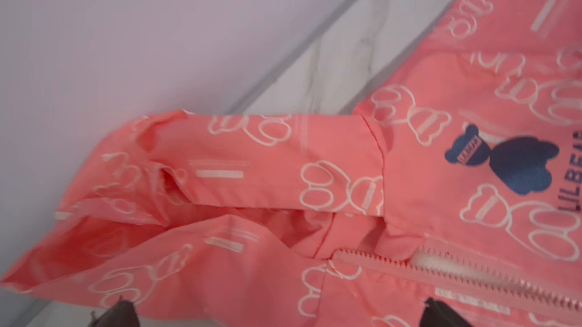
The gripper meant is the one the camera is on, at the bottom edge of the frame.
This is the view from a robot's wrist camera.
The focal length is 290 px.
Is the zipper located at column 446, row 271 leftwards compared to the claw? no
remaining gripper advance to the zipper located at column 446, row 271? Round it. Estimated 9 centimetres.
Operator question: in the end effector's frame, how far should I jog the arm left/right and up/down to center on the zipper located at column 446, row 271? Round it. Aligning the claw with the zipper located at column 446, row 271 in the tool frame takes 12 centimetres right and 8 centimetres down.
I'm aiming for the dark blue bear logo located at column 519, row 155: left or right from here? Right for the dark blue bear logo located at column 519, row 155.
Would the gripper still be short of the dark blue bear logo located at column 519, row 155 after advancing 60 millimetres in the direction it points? yes
